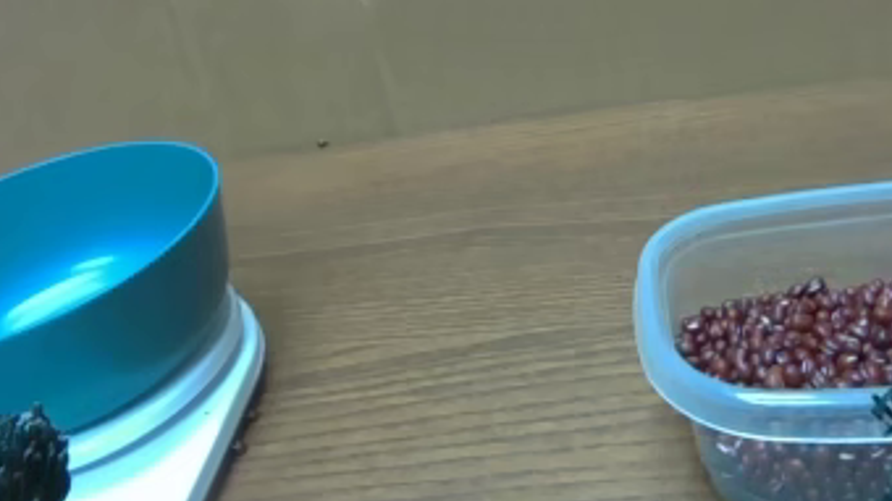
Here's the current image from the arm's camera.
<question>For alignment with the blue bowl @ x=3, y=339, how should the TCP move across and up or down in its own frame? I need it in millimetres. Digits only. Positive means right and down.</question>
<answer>(-169, 113)</answer>
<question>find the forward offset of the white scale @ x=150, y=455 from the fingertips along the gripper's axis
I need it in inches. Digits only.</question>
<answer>7.4</answer>
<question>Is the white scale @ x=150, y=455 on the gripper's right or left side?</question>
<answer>left</answer>
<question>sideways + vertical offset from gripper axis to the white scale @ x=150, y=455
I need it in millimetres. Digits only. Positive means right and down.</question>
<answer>(-136, 185)</answer>
